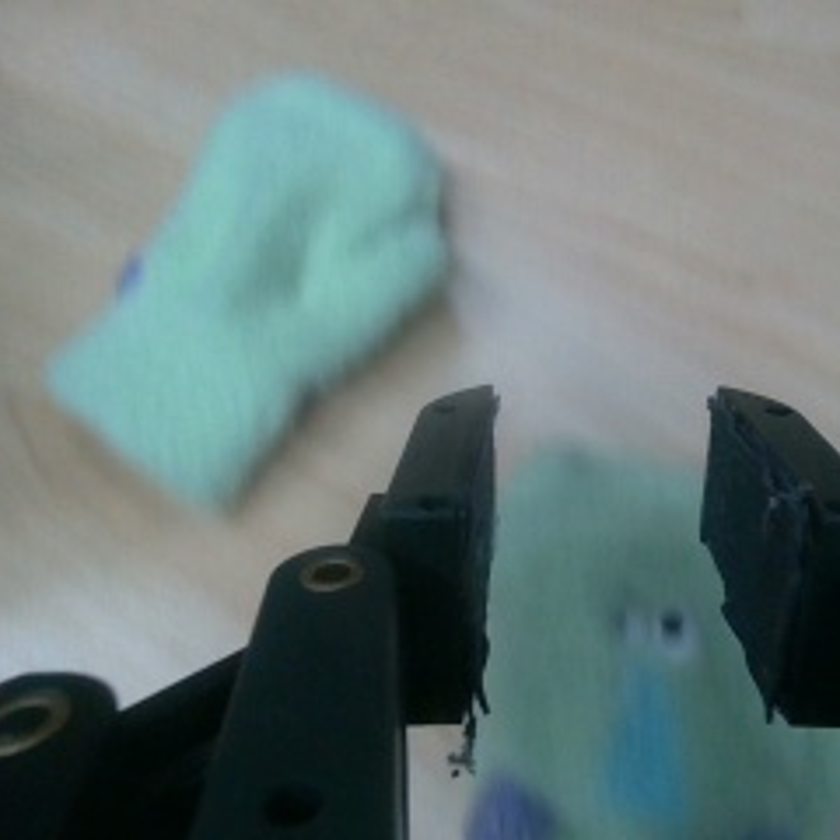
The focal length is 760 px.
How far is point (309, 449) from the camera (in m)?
0.19
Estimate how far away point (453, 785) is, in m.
0.16
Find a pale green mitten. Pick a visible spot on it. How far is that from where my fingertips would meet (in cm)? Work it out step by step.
Where the fingertips would meet: at (587, 463), depth ≈ 11.2 cm
Pale green mitten: at (295, 253), depth ≈ 18.5 cm
Forward = object depth - fingertip depth = 18.5 - 11.2 = 7.3 cm
Right of the fingertips ≈ -6.5 cm
Down from the fingertips ≈ -4.7 cm
Distance = √(forward² + right² + down²) = √(7.3² + (-6.5)² + (-4.7)²) = 10.8 cm
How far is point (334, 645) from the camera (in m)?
0.06
